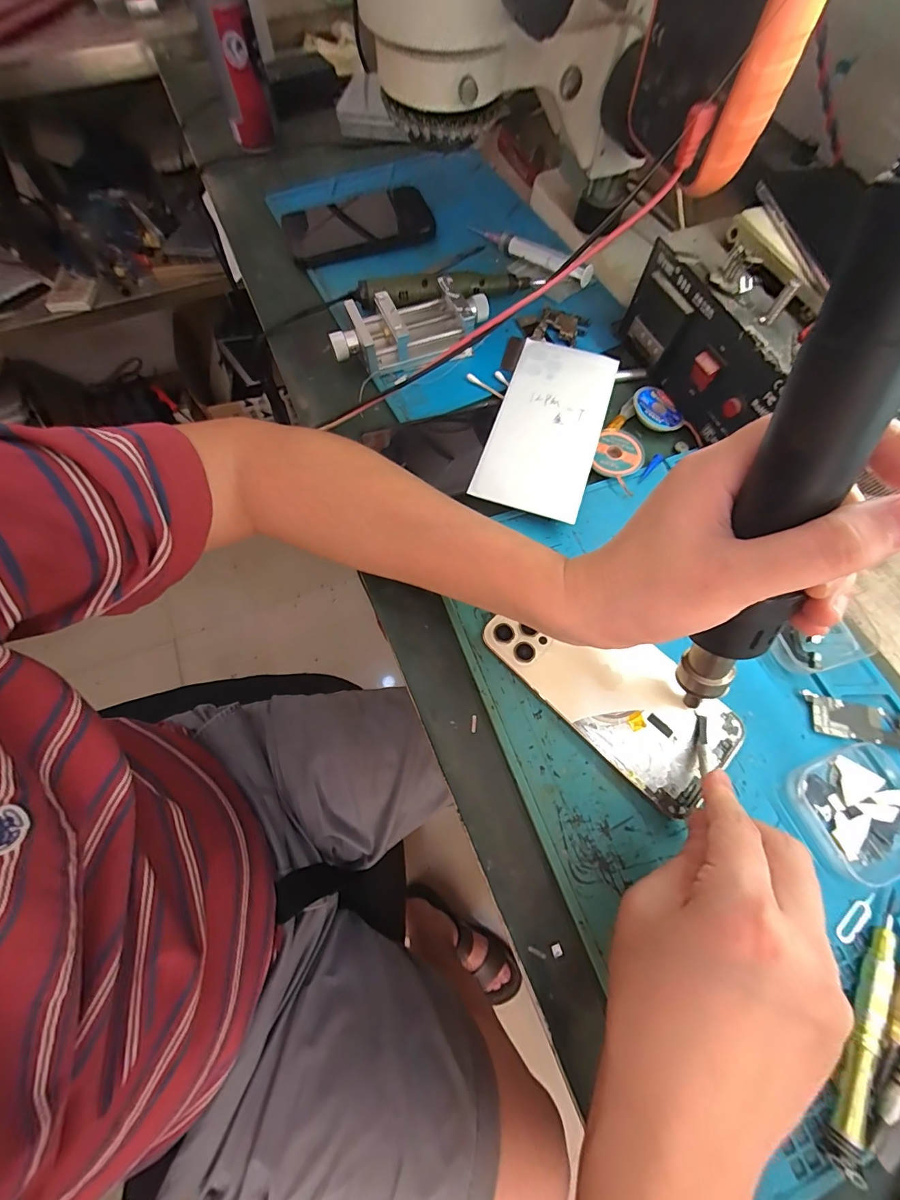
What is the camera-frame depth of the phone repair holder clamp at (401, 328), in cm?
37.1
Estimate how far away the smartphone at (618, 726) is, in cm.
27.2
